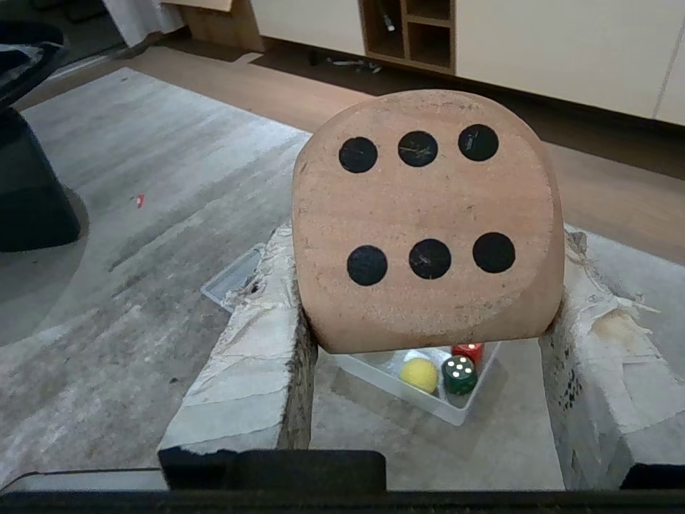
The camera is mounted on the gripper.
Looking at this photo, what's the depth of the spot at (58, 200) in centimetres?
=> approx. 117.3 cm
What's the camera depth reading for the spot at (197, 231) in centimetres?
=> approx. 121.3 cm
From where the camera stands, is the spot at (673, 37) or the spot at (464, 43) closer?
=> the spot at (673, 37)
